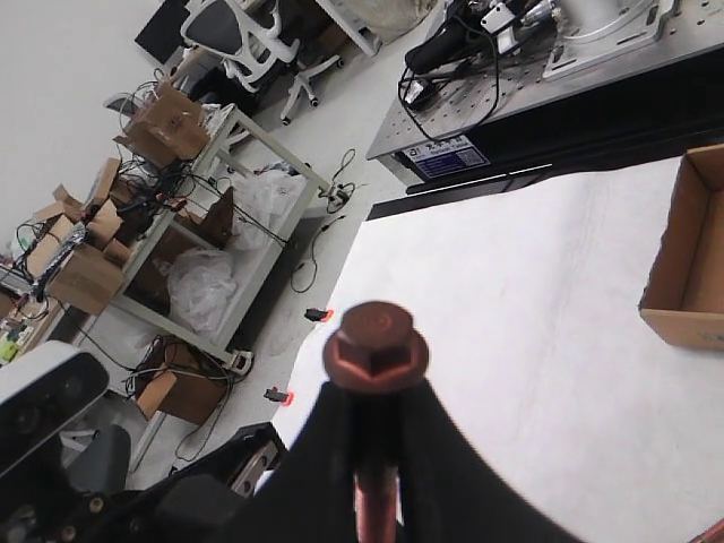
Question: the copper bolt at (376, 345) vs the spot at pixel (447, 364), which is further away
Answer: The spot at pixel (447, 364).

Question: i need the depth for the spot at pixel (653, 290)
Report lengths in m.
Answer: 0.41 metres.

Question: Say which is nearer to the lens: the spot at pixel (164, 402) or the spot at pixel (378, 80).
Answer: The spot at pixel (164, 402).

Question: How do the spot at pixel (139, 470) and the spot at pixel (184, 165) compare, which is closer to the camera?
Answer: The spot at pixel (184, 165).

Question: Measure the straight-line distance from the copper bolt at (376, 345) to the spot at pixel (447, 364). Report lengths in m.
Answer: 0.50 metres.

